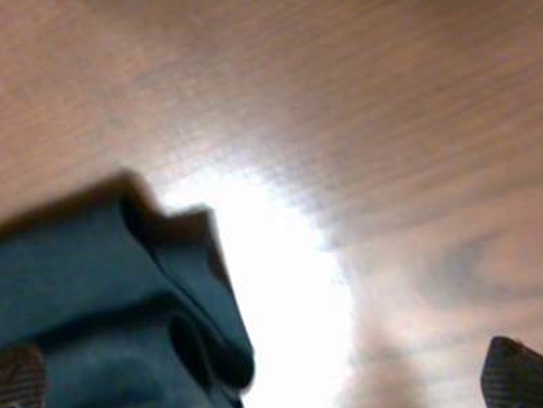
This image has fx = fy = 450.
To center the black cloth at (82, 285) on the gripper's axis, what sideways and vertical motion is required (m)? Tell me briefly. Shift 0.085 m left and 0.047 m down.
